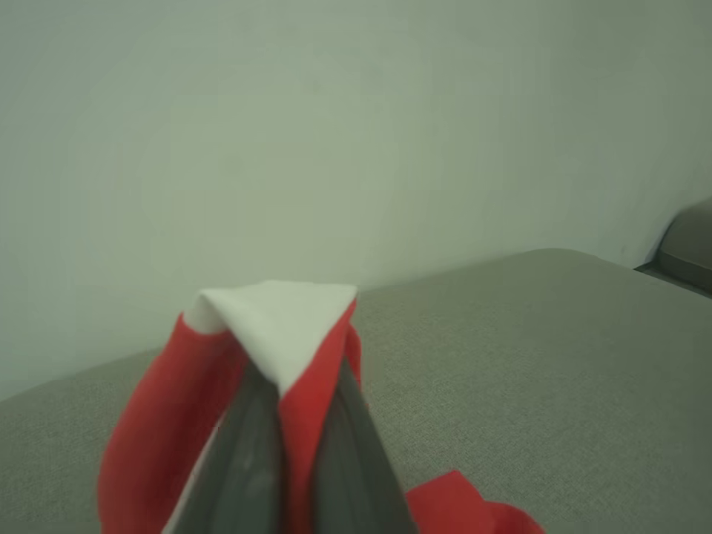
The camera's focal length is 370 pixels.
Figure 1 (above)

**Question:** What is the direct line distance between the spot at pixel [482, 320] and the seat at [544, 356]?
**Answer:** 81 mm

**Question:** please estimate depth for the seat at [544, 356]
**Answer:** 424 mm

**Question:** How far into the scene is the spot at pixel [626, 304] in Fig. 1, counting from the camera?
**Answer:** 570 mm

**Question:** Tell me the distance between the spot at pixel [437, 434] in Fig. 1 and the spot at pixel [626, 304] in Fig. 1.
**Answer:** 432 mm

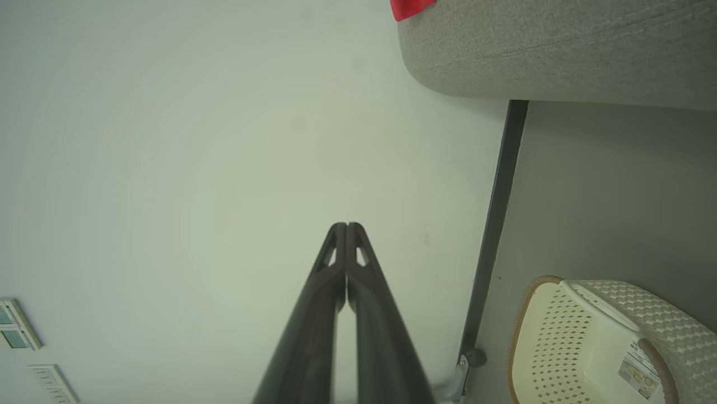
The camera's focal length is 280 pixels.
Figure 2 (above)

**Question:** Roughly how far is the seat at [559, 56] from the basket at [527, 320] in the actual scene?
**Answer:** 456 mm

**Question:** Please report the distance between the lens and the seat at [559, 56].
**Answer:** 183 mm

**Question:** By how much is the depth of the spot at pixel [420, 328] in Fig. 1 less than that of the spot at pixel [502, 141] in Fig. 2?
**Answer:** 192 mm

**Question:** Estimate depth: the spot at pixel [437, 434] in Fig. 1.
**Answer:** 302 mm

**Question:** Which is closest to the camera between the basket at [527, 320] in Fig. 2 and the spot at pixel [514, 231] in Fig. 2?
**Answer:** the basket at [527, 320] in Fig. 2

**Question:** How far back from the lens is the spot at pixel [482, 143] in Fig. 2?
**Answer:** 638 mm

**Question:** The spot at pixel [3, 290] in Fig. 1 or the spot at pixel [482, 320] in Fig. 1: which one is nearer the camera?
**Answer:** the spot at pixel [3, 290] in Fig. 1

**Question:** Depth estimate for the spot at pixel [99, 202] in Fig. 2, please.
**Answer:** 559 mm

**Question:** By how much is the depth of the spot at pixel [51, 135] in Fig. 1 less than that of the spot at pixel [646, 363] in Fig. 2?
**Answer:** 116 mm

